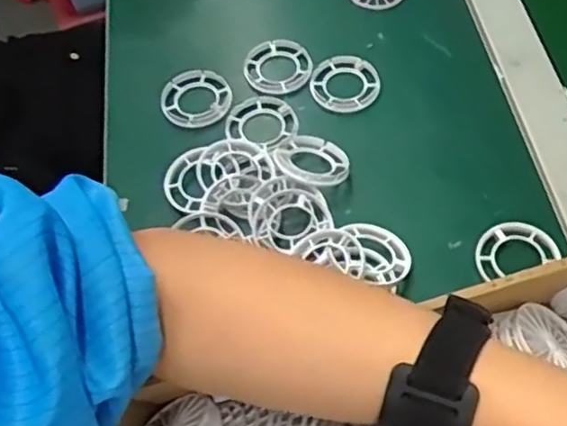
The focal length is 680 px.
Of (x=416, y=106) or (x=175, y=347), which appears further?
(x=416, y=106)

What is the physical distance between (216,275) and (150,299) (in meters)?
0.033

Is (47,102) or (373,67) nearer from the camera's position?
(373,67)

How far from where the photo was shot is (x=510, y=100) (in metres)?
0.502

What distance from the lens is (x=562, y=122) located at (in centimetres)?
47.6

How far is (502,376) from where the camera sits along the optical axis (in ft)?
0.841

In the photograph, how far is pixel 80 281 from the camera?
0.871ft

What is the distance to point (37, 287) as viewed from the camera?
0.235 metres

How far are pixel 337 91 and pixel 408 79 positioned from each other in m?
0.058

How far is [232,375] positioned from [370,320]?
0.205 feet

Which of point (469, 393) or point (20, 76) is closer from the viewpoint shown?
point (469, 393)

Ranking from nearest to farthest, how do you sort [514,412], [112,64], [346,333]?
[514,412]
[346,333]
[112,64]

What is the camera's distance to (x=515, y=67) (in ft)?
1.672

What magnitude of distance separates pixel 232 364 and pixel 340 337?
47 mm

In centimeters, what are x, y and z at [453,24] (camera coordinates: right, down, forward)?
(13.6, -15.1, 53.3)

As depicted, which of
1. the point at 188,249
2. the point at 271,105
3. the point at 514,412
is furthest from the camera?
the point at 271,105

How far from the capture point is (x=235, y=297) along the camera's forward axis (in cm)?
28.9

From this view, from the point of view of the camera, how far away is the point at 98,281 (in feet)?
0.873

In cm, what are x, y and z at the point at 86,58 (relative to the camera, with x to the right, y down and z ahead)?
(-22.2, -17.5, 78.7)

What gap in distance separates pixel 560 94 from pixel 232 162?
25.0cm

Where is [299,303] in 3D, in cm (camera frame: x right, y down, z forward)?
(0.7, 3.8, 28.4)

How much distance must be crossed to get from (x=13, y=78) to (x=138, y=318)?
0.578 m

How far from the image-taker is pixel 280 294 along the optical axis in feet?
0.941
